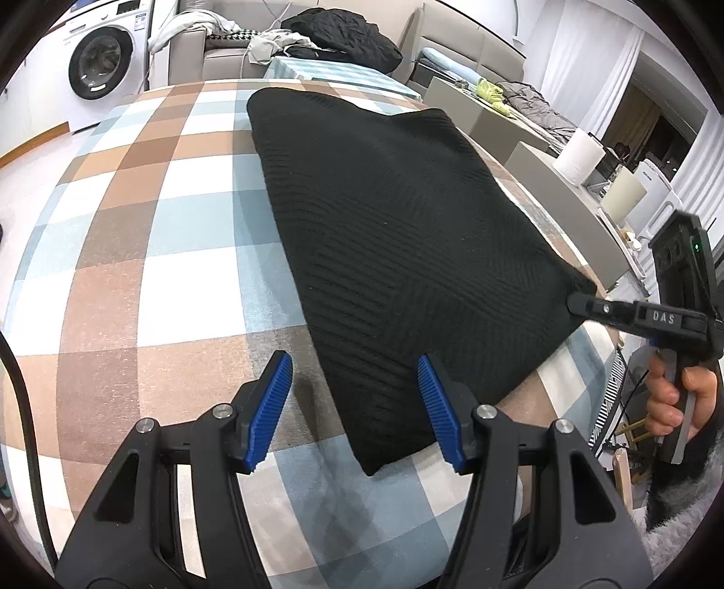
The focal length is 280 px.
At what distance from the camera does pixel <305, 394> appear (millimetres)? 140 mm
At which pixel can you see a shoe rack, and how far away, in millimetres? I can't see the shoe rack here.
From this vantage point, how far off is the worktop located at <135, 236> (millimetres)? 164 mm
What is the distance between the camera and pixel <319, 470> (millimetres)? 117 mm
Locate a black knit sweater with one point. <407, 254>
